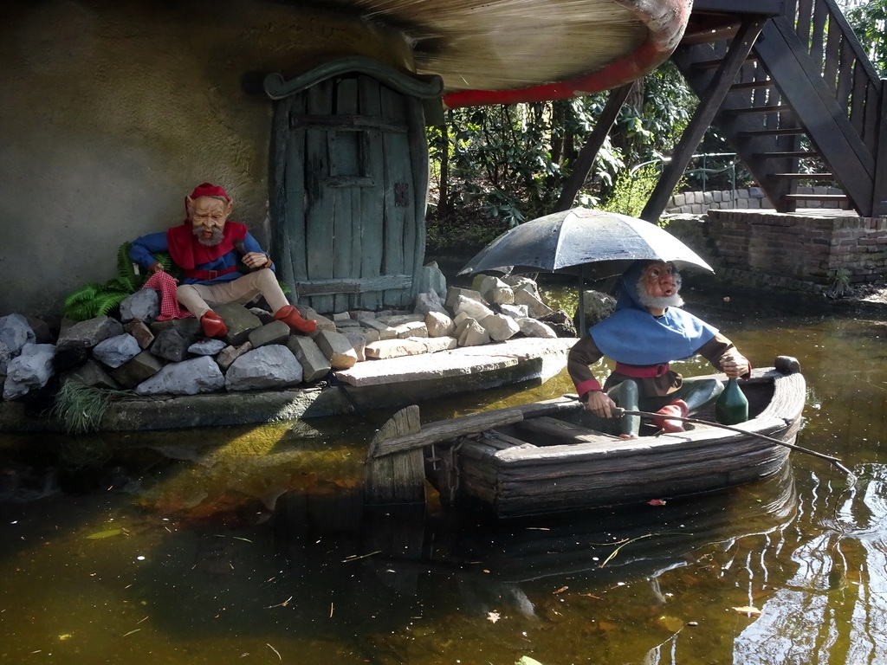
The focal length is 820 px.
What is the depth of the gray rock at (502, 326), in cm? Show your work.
Endpoints: (491, 314), (509, 339)
True span ≈ 26.6 cm
Span in the image = sqrt((509 - 491)^2 + (339 - 314)^2) = 31 px
Distance from the camera = focal length * true span / span in the image = 820 * 26.6 / 31 = 703.6 cm
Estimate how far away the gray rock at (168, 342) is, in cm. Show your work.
Endpoints: (154, 341), (186, 357)
True span ≈ 24.5 cm
Span in the image = sqrt((186 - 154)^2 + (357 - 341)^2) = 36 px
Distance from the camera = focal length * true span / span in the image = 820 * 24.5 / 36 = 558.1 cm
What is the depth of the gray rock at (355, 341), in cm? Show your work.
Endpoints: (343, 327), (364, 360)
True span ≈ 30.0 cm
Span in the image = sqrt((364 - 343)^2 + (360 - 327)^2) = 39 px
Distance from the camera = focal length * true span / span in the image = 820 * 30.0 / 39 = 630.8 cm
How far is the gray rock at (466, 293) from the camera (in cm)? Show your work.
Endpoints: (444, 304), (483, 300)
True span ≈ 34.6 cm
Span in the image = sqrt((483 - 444)^2 + (304 - 300)^2) = 39 px
Distance from the camera = focal length * true span / span in the image = 820 * 34.6 / 39 = 727.5 cm
